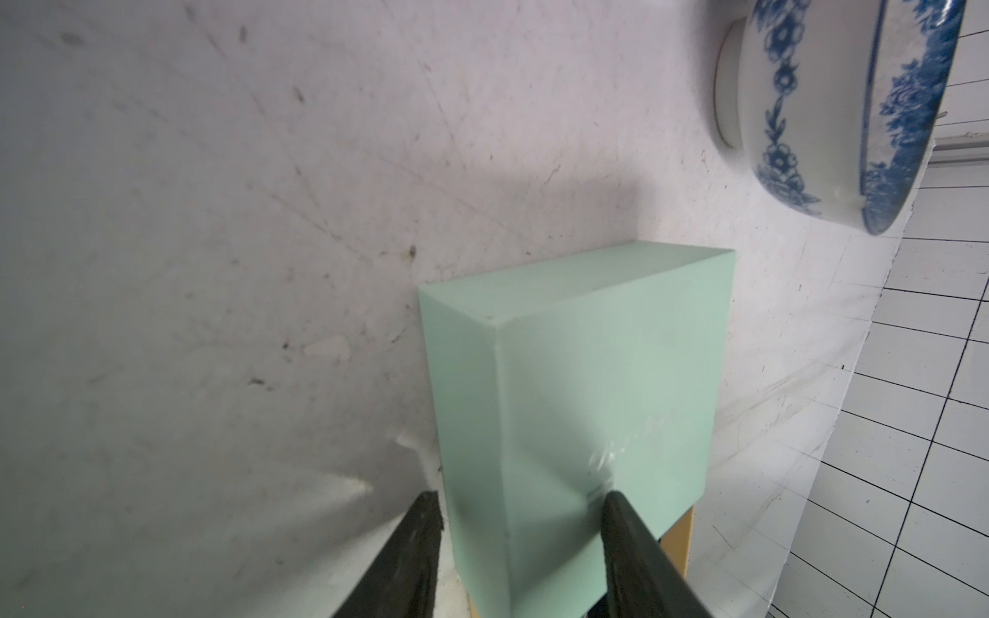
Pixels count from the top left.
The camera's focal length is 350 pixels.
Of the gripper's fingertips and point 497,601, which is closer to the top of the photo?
the gripper's fingertips
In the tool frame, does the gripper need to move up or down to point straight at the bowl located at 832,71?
up
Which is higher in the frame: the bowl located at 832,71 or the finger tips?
the bowl located at 832,71
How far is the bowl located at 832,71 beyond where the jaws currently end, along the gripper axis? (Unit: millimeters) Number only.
48
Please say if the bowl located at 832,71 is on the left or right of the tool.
right
